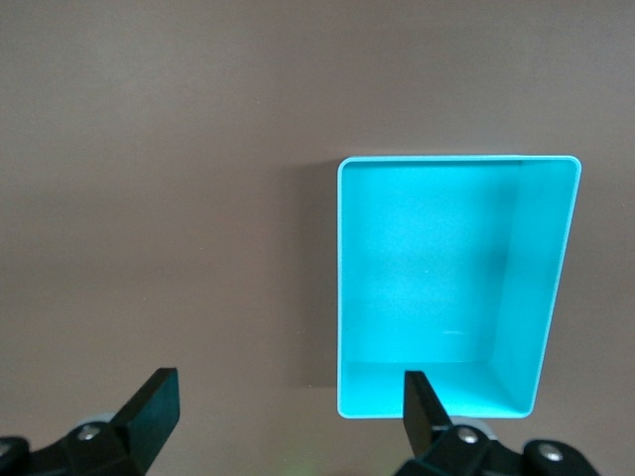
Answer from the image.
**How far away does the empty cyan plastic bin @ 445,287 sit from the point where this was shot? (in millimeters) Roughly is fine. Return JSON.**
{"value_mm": 528}

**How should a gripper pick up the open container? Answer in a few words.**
Pinch one side wall at the rim.

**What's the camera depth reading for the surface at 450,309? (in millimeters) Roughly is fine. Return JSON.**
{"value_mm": 538}

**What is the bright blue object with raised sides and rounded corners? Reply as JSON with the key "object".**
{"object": "plastic bin"}

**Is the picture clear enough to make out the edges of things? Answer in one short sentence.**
Yes, the edges are easy to make out.

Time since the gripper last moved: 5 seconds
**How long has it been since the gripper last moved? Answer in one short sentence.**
The gripper last moved 5 seconds ago.

